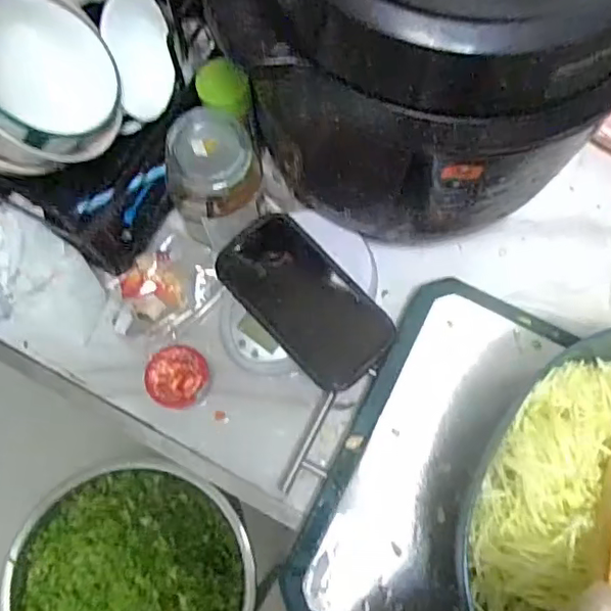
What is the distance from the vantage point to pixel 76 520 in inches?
27.30

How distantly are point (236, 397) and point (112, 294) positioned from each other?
15.2 cm

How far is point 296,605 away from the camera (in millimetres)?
468

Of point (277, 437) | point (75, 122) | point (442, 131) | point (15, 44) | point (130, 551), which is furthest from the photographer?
point (130, 551)

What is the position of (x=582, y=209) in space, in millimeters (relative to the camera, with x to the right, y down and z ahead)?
(268, -92, 577)

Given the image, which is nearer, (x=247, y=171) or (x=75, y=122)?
(x=247, y=171)

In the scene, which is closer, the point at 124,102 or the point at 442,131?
the point at 442,131

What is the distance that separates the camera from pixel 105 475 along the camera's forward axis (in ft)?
2.338

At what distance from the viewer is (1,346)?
1.770 feet

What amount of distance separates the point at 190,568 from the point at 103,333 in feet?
1.006

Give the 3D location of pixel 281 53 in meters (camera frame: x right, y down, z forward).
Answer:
(-0.014, -0.148, 0.352)

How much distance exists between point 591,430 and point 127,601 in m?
0.494

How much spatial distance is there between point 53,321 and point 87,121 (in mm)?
178

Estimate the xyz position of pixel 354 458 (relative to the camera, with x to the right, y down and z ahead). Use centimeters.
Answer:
(4.0, 12.7, 49.7)

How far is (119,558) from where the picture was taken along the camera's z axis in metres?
0.650

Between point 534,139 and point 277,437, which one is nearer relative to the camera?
point 534,139

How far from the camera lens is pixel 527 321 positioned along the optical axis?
0.516m

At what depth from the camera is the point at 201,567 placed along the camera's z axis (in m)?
0.684

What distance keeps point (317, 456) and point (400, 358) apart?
11.0 cm

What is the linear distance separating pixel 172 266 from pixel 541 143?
31.9 cm

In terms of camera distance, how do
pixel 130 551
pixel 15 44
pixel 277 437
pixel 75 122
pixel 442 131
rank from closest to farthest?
1. pixel 442 131
2. pixel 15 44
3. pixel 75 122
4. pixel 277 437
5. pixel 130 551

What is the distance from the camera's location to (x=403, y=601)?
473 millimetres

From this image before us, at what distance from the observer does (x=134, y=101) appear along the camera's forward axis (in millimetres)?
507
